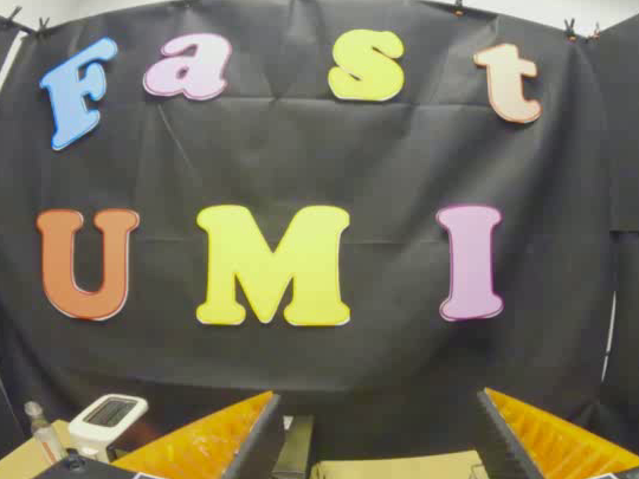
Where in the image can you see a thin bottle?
(39, 426)

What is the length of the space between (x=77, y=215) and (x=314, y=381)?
0.753m

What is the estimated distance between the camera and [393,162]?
2.765 ft

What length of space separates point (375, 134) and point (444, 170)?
186 mm

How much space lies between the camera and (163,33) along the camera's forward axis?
0.863m

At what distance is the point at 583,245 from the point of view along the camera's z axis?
76.5 cm

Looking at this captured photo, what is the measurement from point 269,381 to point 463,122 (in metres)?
0.827

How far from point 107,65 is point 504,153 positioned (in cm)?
112.4

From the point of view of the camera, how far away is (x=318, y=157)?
0.851m

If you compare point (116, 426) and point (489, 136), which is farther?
point (489, 136)

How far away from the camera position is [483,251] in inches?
31.43

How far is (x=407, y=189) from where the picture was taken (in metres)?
0.834

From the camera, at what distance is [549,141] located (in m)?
0.780

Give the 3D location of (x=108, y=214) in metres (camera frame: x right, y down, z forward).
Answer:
(-0.532, -0.073, 0.842)

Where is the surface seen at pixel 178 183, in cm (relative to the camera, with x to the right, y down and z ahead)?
(-33.9, -15.0, 85.4)

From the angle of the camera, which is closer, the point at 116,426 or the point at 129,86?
the point at 116,426

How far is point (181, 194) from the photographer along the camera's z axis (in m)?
0.853
